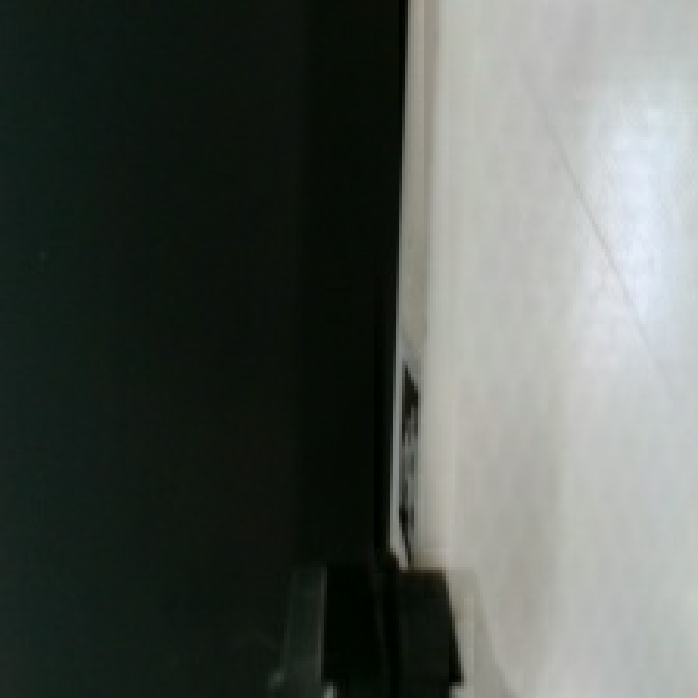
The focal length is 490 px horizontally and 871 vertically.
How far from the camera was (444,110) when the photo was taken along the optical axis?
110 mm

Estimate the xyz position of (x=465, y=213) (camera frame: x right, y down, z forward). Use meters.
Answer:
(0.025, -0.017, 0.112)

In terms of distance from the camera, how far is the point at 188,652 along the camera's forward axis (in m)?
0.117

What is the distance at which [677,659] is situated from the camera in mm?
119

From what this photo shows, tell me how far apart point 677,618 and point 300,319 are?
99 millimetres

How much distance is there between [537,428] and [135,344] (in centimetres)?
9.2

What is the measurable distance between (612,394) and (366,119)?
0.067m

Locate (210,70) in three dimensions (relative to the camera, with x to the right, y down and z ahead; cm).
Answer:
(-3.1, -3.3, 10.5)

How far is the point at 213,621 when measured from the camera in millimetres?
116

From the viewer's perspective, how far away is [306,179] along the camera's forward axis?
0.353 feet

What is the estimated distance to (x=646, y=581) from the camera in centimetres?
11.8

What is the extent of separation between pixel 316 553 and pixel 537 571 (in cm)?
5.3

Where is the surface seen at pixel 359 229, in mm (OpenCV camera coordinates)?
(1, -14, 109)

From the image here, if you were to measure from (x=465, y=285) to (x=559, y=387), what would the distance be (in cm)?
2.6

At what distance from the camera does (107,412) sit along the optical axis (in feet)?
0.364

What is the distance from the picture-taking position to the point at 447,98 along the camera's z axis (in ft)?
0.359

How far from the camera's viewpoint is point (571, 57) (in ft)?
0.354

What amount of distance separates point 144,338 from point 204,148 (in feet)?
0.089
